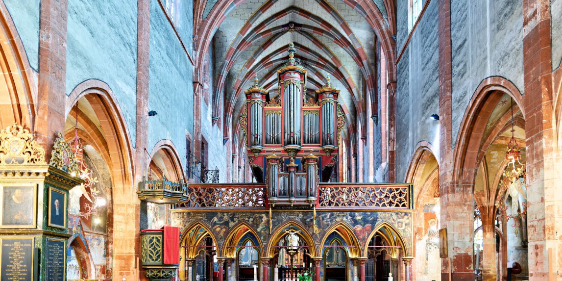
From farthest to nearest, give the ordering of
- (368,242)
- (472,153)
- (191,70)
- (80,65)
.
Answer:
1. (191,70)
2. (368,242)
3. (472,153)
4. (80,65)

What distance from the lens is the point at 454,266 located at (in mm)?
15537

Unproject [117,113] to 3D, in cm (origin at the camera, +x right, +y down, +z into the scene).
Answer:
(-405, -68, 1457)

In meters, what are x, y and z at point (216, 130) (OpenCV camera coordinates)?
(-3.68, -0.56, 33.29)

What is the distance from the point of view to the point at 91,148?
1958cm

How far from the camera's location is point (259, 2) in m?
30.7

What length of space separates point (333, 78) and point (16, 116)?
31765mm

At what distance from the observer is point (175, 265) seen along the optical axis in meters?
15.6

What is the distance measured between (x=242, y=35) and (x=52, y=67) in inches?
862

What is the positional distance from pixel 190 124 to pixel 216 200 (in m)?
5.13

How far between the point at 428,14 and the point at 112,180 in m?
11.0

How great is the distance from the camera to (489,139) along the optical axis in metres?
16.4

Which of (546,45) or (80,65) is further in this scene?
(80,65)

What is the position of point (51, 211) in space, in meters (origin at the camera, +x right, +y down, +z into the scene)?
(-3.78, 1.17, 9.66)

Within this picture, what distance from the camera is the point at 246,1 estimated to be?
98.9 feet

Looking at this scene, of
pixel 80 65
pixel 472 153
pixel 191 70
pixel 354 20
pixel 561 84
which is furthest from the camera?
pixel 354 20

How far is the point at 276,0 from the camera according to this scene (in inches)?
1200

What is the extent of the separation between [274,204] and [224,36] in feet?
48.2

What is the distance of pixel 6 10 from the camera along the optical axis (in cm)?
895

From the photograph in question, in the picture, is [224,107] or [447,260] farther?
[224,107]

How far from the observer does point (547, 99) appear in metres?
10.1

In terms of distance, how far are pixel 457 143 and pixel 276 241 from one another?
770cm

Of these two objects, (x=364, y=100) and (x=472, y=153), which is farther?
(x=364, y=100)
